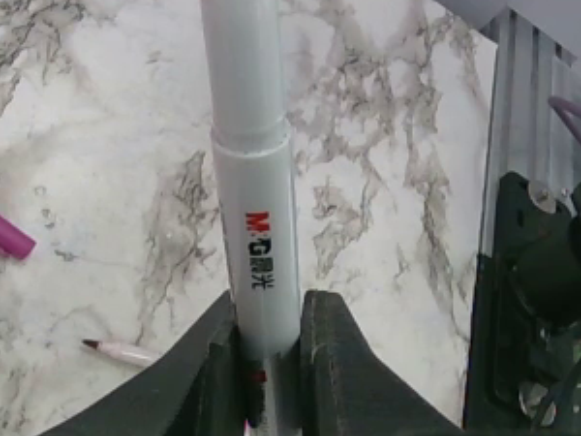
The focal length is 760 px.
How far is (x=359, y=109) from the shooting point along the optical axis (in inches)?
21.17

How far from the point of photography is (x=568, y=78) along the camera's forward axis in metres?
0.719

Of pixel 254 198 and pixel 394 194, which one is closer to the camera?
pixel 254 198

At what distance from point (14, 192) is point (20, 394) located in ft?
0.325

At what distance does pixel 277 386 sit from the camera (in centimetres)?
12.5

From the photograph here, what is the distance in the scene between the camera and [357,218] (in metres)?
0.485

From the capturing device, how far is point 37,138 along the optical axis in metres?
0.390

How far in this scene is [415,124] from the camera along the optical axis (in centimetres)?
56.4

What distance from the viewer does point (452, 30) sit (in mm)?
658

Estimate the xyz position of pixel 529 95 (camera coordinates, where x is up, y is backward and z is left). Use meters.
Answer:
(0.109, -0.669, -0.213)

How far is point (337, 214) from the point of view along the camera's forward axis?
477mm

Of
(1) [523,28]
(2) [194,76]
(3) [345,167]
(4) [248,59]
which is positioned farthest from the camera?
(1) [523,28]

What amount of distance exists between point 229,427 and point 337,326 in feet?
0.080

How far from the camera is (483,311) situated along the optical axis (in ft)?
1.653

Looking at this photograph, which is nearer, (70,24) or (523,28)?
(70,24)

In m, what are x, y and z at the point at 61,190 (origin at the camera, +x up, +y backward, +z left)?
(0.014, -0.384, 0.115)

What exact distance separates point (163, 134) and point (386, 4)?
27.3 centimetres

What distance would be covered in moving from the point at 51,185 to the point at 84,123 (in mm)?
45

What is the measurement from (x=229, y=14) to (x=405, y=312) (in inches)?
15.69

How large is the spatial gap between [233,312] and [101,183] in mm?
286

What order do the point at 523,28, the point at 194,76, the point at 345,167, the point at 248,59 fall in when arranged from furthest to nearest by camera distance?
the point at 523,28 → the point at 345,167 → the point at 194,76 → the point at 248,59

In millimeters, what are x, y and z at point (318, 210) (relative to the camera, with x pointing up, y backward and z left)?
(5, -470, -18)
